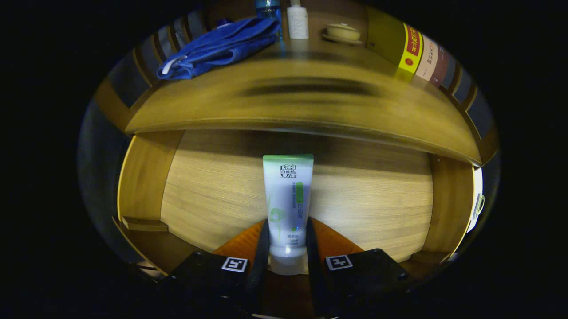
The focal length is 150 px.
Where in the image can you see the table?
(301,106)

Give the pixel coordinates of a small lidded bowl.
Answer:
(342,32)

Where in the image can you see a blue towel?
[222, 46]

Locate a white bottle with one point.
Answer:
(297, 22)

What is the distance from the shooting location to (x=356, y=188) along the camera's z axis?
0.180m

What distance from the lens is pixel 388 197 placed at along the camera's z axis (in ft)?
0.556

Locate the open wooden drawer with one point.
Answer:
(377, 204)
